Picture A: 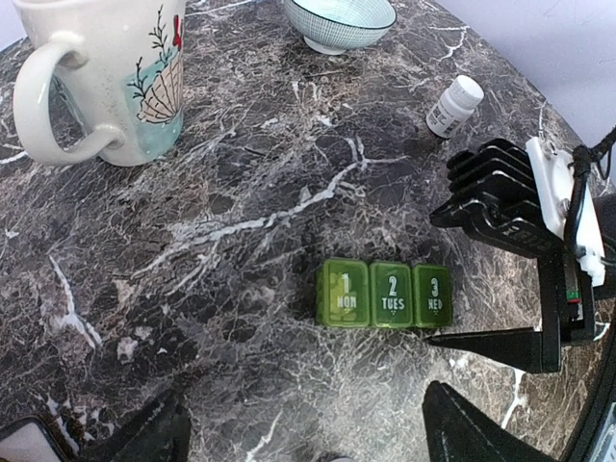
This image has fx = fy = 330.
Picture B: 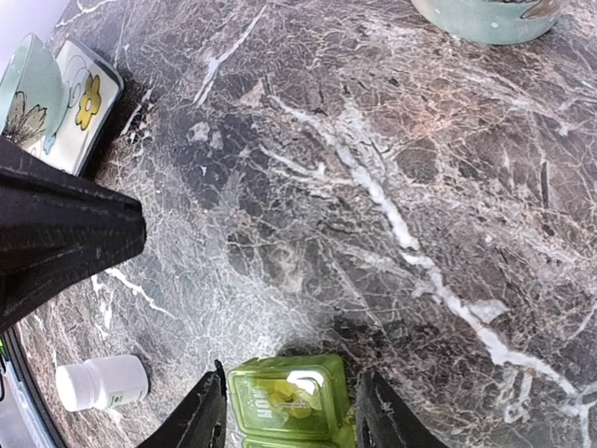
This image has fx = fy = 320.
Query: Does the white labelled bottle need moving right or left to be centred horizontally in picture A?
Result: left
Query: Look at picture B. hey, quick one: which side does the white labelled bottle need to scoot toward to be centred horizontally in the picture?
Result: right
